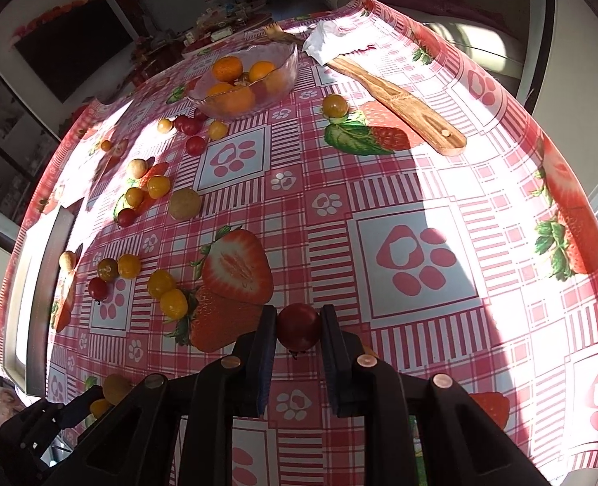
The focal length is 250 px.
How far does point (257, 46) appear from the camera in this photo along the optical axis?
243 millimetres

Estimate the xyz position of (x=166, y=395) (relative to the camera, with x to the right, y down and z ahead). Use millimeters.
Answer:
(-39, 44, 57)

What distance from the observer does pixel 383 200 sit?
0.16 m

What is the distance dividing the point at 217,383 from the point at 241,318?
0.09 metres

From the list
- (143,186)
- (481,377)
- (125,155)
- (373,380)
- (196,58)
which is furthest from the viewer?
(196,58)

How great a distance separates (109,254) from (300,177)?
0.693ft

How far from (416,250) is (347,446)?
0.381 feet

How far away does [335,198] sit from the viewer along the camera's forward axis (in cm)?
16.8

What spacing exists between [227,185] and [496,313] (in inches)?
8.40

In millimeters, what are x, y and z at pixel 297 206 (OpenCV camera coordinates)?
(-1, -25, 173)

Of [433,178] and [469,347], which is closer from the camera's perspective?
[469,347]

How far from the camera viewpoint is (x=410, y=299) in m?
0.13

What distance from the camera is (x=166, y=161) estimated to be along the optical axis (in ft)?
0.83

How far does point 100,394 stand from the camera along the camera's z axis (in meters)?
0.13

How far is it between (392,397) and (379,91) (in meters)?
0.24

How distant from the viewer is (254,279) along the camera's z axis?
0.511ft

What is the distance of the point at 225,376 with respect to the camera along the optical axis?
65 mm

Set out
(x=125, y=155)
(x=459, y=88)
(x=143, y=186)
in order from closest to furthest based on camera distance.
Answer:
(x=459, y=88)
(x=143, y=186)
(x=125, y=155)

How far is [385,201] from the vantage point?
15.7cm

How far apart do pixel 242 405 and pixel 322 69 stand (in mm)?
334

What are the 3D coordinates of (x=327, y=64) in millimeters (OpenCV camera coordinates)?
(36, -220, 256)

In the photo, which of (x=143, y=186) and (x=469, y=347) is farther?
(x=143, y=186)

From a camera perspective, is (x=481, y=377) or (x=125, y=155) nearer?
(x=481, y=377)
